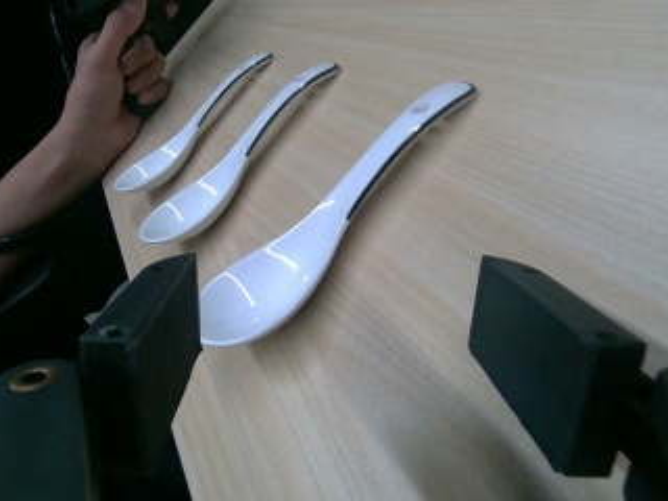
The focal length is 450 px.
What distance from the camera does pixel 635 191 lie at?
0.121m

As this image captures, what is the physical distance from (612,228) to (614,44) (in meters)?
0.066

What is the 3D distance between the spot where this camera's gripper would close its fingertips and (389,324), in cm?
3.7

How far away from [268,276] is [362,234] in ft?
0.122

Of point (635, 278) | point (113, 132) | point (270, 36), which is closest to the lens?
point (635, 278)

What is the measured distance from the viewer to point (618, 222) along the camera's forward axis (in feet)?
0.390

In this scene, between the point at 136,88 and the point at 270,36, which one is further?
the point at 136,88

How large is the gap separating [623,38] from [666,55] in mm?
16

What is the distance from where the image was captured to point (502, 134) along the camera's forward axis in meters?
0.154

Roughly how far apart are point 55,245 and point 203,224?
0.229m

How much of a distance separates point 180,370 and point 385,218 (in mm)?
99

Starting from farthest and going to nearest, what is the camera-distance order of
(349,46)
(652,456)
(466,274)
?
(349,46), (466,274), (652,456)

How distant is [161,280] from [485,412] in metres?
0.082

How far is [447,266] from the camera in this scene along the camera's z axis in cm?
14.1

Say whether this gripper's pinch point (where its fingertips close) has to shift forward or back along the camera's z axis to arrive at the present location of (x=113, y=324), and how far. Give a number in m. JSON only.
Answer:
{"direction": "back", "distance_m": 0.045}

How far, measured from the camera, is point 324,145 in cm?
21.1

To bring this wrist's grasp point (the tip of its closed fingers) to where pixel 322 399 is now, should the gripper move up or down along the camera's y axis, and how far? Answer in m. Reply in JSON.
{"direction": "down", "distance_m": 0.038}

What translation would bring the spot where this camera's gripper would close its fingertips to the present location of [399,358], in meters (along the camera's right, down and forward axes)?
(0.021, 0.023, 0.021)

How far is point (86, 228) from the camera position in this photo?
1.257ft

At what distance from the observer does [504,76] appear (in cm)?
16.7

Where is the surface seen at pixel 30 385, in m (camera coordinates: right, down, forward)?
(-0.043, 0.019, 0.061)

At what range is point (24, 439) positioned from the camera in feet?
0.167

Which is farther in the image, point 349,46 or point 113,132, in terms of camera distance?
point 113,132

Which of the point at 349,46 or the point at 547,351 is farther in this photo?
the point at 349,46

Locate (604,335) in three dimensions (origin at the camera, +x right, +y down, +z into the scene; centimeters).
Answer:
(3.9, 1.2, 6.9)

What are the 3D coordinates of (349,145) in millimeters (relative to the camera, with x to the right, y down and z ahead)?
(6, -46, 200)

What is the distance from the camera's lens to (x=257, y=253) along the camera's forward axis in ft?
0.561
